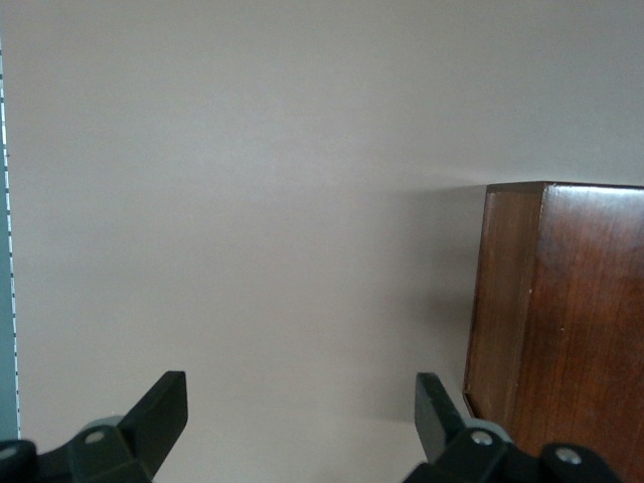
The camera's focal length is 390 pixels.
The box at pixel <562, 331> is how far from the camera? That's 40.6 centimeters.
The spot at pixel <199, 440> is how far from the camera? That's 72.0 centimeters.
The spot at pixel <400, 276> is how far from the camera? That's 63.2 centimeters.
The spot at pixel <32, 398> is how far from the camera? That's 75.6 centimeters.
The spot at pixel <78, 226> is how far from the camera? That's 69.6 centimeters.
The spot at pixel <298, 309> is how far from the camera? That's 66.2 centimeters.
